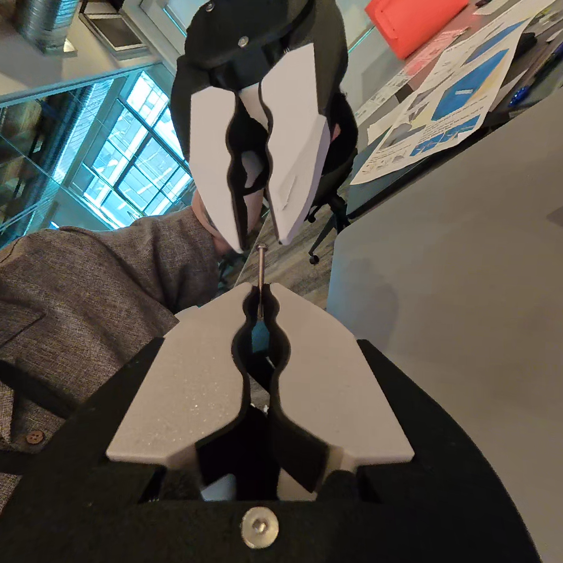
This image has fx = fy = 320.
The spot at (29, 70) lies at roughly 2.684 m from the camera.
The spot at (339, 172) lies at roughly 1.919 m from the camera.
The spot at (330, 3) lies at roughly 0.161 m from the camera.
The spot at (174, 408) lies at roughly 0.070 m from the camera.
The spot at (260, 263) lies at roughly 0.161 m from the camera.
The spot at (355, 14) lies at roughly 4.100 m from the camera.
